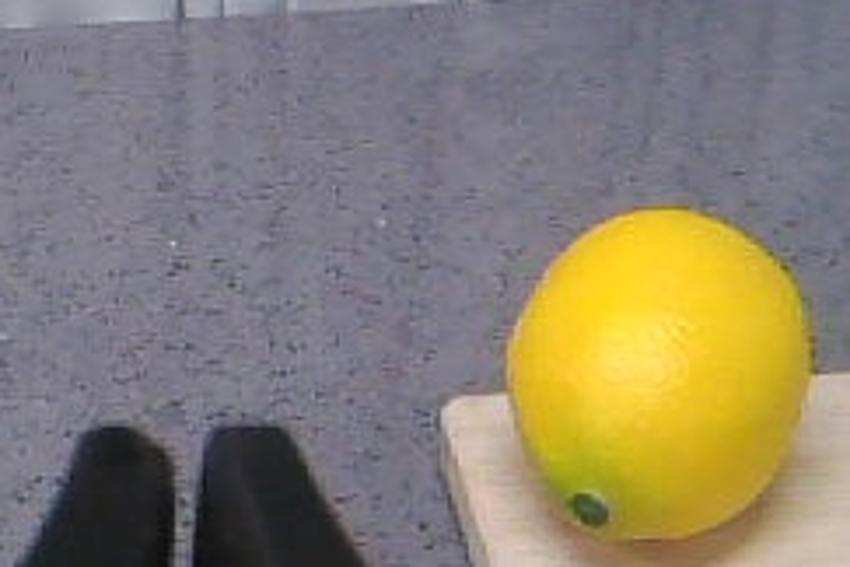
1. Give your best guess for how wide the lemon is. Use centimetres. Round it.
7cm.
2. Tell me the distance from the viewpoint to the lemon. Use centimetres. Round it.
38cm.
